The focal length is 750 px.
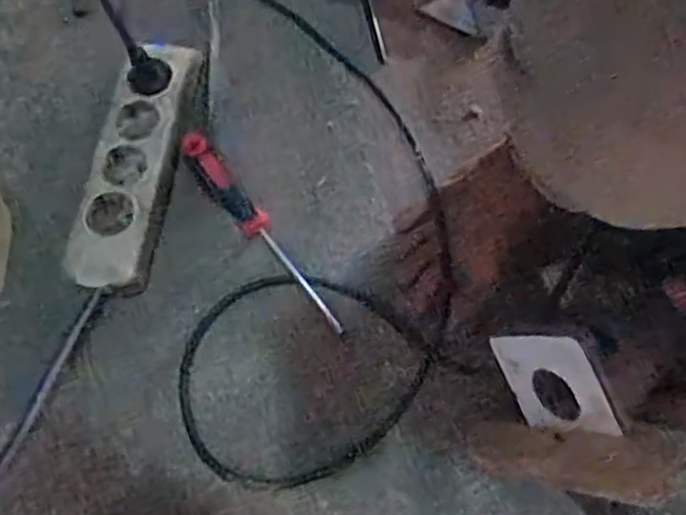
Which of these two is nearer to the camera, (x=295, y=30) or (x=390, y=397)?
(x=390, y=397)

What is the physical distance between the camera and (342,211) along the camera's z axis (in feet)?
2.035

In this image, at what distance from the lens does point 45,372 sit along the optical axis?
22.35 inches

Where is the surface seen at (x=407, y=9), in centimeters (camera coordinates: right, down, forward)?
(5.8, -22.2, 66.5)

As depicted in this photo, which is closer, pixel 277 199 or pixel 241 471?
pixel 241 471

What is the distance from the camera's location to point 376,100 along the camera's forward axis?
657 millimetres

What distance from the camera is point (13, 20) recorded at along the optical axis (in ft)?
2.294

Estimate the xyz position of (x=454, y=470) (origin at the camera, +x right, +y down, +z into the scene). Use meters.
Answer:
(0.080, 0.152, 0.541)

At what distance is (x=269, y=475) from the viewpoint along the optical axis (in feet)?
1.796

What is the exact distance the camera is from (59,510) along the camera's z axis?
1.774 feet

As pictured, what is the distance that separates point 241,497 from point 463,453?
0.532 ft

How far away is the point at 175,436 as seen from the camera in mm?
565

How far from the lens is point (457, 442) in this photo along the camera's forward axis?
54.5 cm

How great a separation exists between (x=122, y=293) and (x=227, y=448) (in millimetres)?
145

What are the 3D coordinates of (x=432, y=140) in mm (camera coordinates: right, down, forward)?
(77, -100, 641)

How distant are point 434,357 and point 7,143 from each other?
41.1 cm

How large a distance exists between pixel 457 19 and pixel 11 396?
1.580 ft

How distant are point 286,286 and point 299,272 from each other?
0.015m

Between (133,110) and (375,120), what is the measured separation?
20.5cm

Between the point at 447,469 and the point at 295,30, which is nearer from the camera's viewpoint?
the point at 447,469

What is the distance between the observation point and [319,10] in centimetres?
68.6
